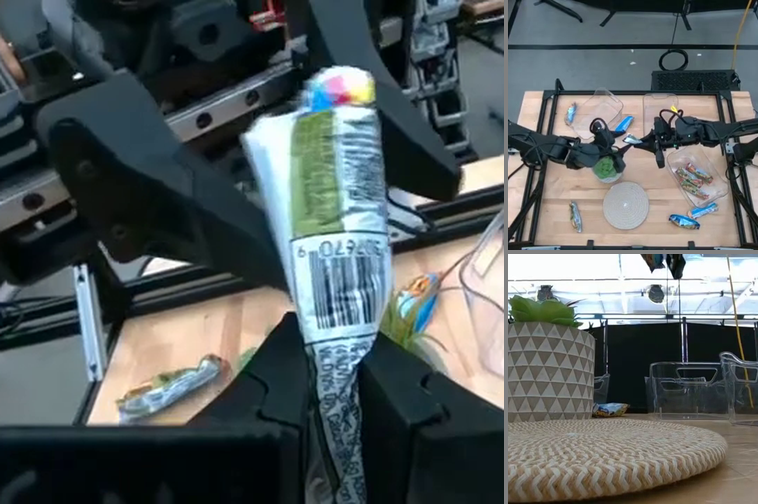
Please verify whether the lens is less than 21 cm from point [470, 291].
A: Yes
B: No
B
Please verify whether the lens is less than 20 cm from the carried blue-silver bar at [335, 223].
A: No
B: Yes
B
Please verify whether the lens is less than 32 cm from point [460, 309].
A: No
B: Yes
A
